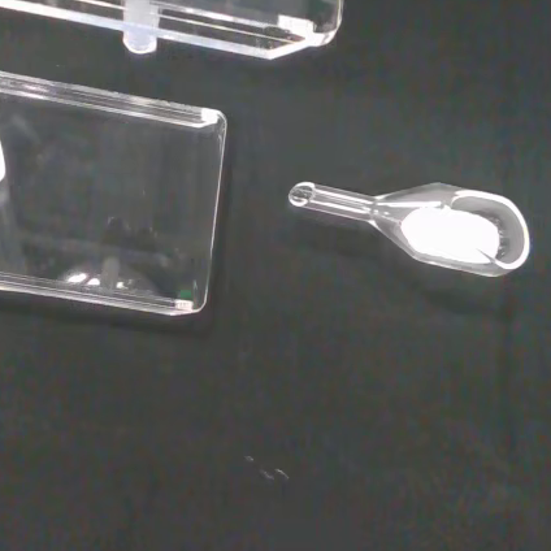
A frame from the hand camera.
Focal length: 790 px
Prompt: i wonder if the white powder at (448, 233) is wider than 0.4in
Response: Yes.

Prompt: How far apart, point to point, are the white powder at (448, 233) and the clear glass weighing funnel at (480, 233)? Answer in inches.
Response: 0.6in.

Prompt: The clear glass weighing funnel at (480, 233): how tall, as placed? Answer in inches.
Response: 0.9in.

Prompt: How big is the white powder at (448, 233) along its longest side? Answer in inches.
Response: 1.7in.

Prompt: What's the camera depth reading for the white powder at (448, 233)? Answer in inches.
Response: 13.8in.

